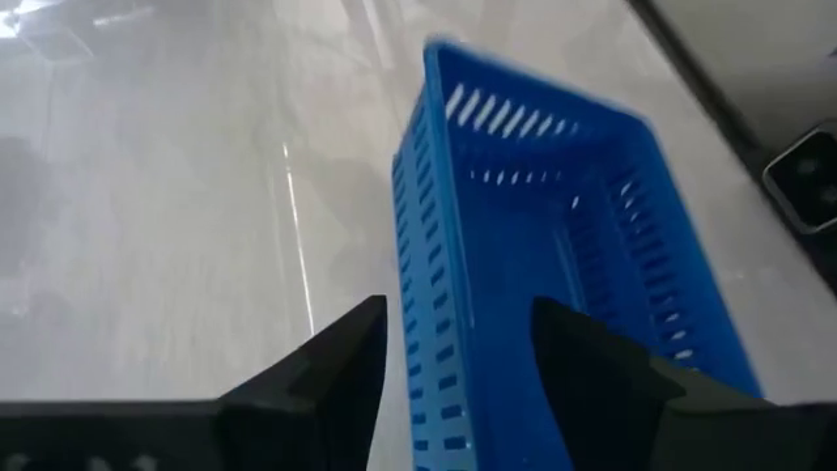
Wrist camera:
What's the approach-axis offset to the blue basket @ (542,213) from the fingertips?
126 millimetres.
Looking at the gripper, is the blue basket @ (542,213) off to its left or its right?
Right.
